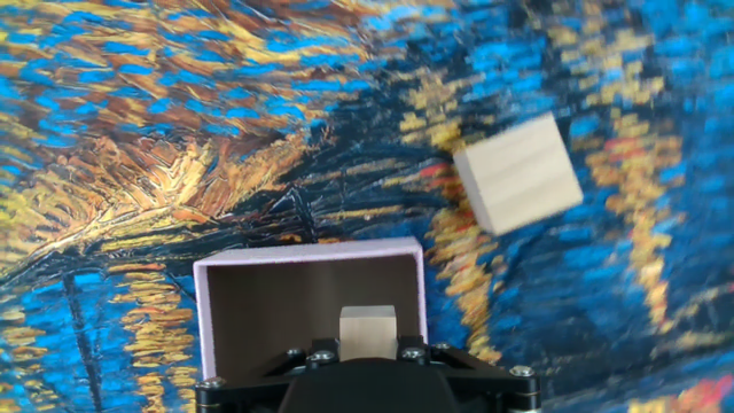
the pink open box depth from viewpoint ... 15.4 in
